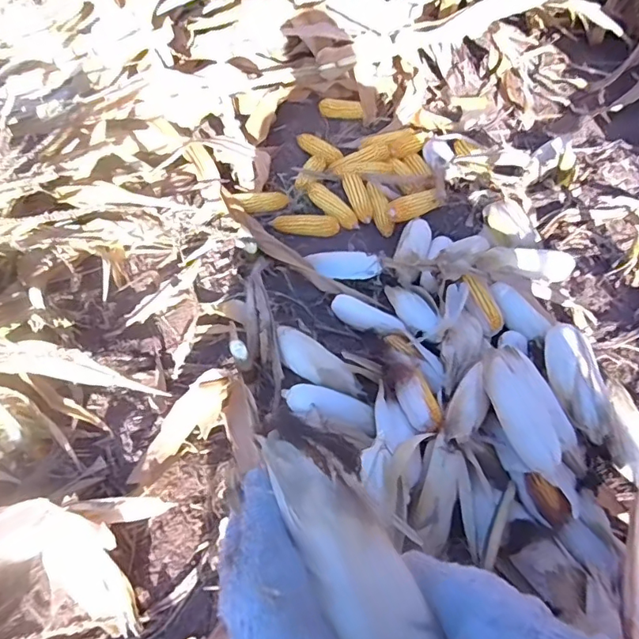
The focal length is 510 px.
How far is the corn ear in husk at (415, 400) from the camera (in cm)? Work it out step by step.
Opposite edges: (400, 369), (434, 431)
Physical size ≈ 12.2 cm
Apparent size = √((434 - 400)² + (431 - 369)²) = 71 px
Distance from the camera = focal length × physical size / apparent size = 510 × 12.2 / 71 = 87.6 cm
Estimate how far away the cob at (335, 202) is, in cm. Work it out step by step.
Opposite edges: (307, 184), (357, 227)
Physical size ≈ 17.1 cm
Apparent size = √((357 - 307)² + (227 - 184)²) = 66 px
Distance from the camera = focal length × physical size / apparent size = 510 × 17.1 / 66 = 132.1 cm
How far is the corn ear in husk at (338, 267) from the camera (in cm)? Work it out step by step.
Opposite edges: (307, 261), (380, 261)
Physical size ≈ 17.4 cm
Apparent size = 380 - 307 = 73 px
Distance from the camera = focal length × physical size / apparent size = 510 × 17.4 / 73 = 121.6 cm
